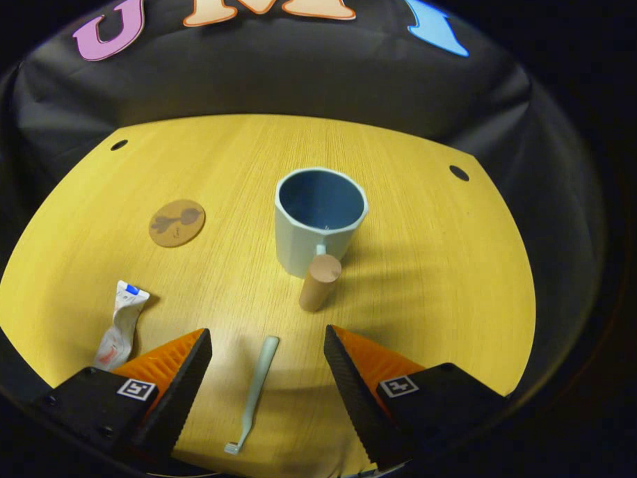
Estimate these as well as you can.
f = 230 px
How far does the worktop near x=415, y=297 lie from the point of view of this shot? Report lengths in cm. Looking through the camera, the worktop near x=415, y=297 is about 25.2 centimeters away.
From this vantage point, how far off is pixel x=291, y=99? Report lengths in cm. Pixel x=291, y=99 lies at roughly 45.3 centimeters from the camera.
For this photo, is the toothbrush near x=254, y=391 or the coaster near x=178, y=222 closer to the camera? Comparing the toothbrush near x=254, y=391 and the coaster near x=178, y=222, the smaller distance from the camera belongs to the toothbrush.
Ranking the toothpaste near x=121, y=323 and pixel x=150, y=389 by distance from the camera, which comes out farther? Measured from the camera, the farther of the toothpaste near x=121, y=323 and pixel x=150, y=389 is the toothpaste near x=121, y=323.
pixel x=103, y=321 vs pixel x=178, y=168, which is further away From the camera's viewpoint, the farther of pixel x=103, y=321 and pixel x=178, y=168 is pixel x=178, y=168.
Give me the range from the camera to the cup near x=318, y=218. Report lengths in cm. Measured from the camera, the cup near x=318, y=218 is 26.1 centimeters away.
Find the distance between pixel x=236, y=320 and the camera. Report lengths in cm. Pixel x=236, y=320 appears at a camera distance of 20.4 centimeters.
